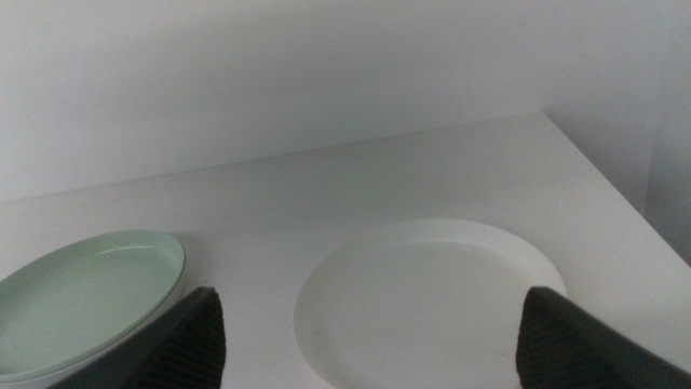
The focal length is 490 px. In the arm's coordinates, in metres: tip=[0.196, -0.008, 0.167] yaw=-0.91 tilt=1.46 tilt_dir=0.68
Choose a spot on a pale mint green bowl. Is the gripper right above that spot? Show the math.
Pale mint green bowl: pixel (90, 291)
Spot straight below the gripper: below the image
Error right in the image ≈ -0.271 m
Error up in the image ≈ 0.269 m
Image right, in the arm's axes = (cos(yaw), sin(yaw)) = (cos(-0.91), sin(-0.91)) = (0.614, -0.790)
Image up, in the arm's axes = (-sin(yaw), cos(yaw)) = (0.790, 0.614)
Move = error right × image right + error up × image up = -0.271 × (0.614, -0.790) + 0.269 × (0.790, 0.614) = (0.046, 0.379) m
New position = tip + move = (0.196, -0.008) + (0.046, 0.379) = (0.242, 0.371) m
Distance to move = √(0.046² + 0.379²) = 0.382 m
Lined up (within 0.02 m)? 0.382 ≥ 0.02, so no
